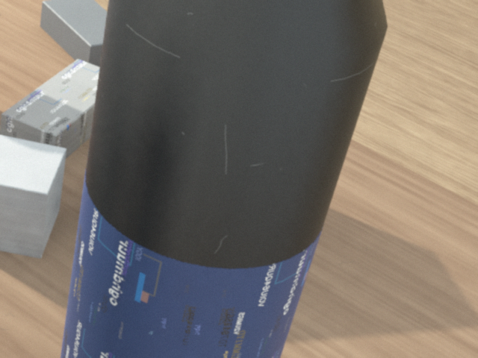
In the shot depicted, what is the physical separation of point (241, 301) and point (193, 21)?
102 millimetres

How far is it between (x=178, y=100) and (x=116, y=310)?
90 mm

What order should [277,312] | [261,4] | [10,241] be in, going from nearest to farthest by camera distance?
[261,4]
[277,312]
[10,241]

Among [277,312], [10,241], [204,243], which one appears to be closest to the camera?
[204,243]

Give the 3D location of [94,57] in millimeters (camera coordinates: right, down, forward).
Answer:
(-108, -91, 688)

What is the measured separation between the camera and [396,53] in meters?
2.90

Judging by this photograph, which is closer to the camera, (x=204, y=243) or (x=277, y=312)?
(x=204, y=243)

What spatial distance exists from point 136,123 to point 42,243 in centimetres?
24.7

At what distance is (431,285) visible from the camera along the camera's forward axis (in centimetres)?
56.8

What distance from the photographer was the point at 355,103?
0.938ft

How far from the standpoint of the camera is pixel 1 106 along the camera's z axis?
632 mm

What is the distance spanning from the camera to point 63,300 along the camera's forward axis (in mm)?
492

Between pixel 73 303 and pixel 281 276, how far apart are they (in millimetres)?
84

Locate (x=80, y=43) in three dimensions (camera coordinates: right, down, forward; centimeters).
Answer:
(-11.9, -10.2, 69.1)

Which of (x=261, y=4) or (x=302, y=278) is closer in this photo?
(x=261, y=4)

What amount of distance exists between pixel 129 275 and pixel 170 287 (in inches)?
0.59

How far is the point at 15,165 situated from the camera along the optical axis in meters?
0.50

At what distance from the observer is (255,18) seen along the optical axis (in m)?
0.25

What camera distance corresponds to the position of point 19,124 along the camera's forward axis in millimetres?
575

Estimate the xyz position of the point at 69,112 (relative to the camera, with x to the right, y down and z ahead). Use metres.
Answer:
(-0.109, -0.042, 0.592)

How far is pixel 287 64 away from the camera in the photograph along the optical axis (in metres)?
0.26

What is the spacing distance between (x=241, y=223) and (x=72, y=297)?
0.09 metres
